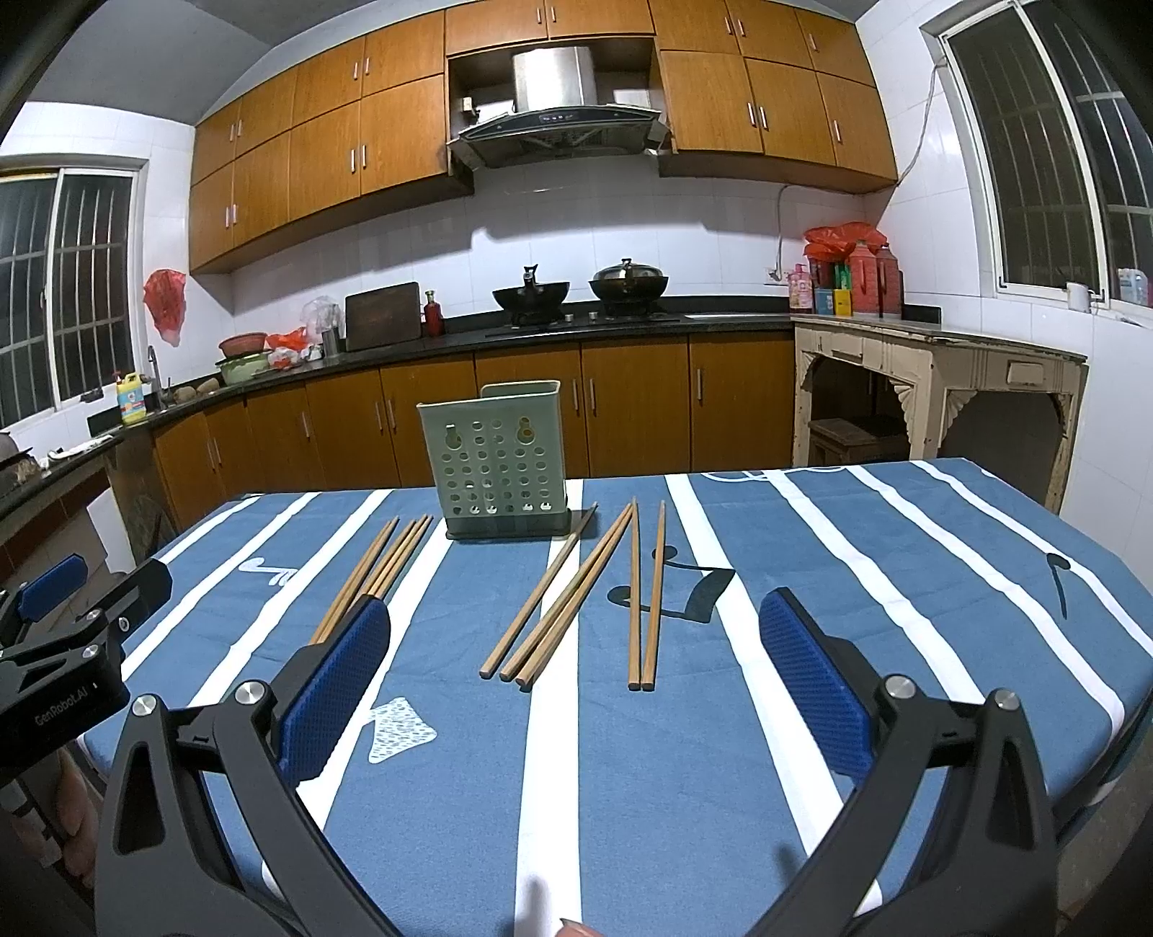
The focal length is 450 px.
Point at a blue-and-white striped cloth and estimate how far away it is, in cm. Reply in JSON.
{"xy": [482, 808], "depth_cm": 17.0}
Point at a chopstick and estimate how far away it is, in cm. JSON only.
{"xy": [510, 636], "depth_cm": 29.4}
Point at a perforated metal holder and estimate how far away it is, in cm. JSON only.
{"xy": [494, 447], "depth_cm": 40.8}
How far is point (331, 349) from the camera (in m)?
1.990
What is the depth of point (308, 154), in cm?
140.0
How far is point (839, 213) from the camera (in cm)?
173.1
